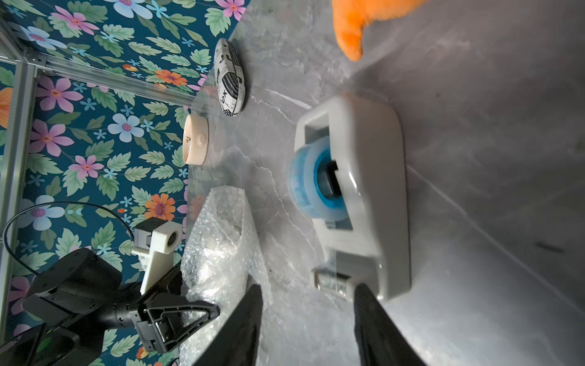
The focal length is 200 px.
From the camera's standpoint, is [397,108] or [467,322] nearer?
[467,322]

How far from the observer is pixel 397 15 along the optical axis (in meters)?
0.115

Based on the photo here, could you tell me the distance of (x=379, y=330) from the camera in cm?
6.4

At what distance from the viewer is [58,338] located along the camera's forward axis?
0.255 m

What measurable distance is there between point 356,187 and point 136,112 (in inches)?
34.56

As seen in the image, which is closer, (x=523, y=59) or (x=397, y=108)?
(x=523, y=59)

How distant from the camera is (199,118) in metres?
0.540

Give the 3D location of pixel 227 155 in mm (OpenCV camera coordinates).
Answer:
(-143, -43, 403)

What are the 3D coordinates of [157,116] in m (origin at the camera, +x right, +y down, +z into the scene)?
(-0.525, -0.211, 0.746)

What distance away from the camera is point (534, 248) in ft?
0.283

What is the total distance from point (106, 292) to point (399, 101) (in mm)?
400

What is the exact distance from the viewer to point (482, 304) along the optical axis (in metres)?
0.099

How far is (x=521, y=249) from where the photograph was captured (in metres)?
0.089

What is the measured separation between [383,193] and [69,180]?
0.875m

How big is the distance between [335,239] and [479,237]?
0.073m

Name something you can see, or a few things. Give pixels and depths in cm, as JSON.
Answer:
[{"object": "vase", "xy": [221, 243], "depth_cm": 22.9}]

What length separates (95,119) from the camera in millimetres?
645

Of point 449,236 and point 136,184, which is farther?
point 136,184
